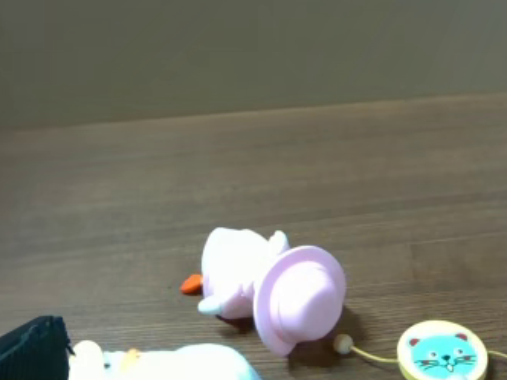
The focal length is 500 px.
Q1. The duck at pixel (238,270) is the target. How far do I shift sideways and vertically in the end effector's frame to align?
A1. 1.7 in to the left and 4.9 in down.

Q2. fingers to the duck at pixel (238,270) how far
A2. Approx. 8.8 in.

